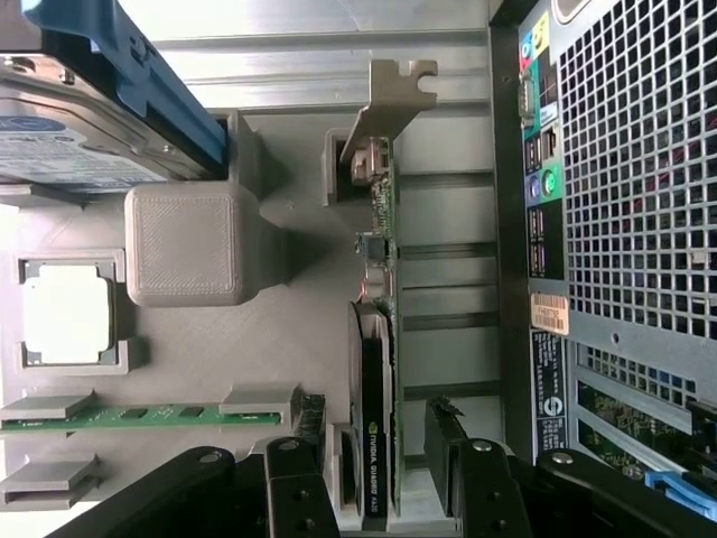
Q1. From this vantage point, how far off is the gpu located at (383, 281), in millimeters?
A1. 170 mm or so.

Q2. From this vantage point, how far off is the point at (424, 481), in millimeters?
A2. 250 mm or so.

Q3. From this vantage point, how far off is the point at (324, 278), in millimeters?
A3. 243 mm or so.

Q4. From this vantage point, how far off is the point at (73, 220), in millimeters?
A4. 234 mm or so.

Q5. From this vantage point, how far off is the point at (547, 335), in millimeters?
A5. 232 mm or so.

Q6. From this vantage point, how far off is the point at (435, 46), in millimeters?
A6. 244 mm or so.

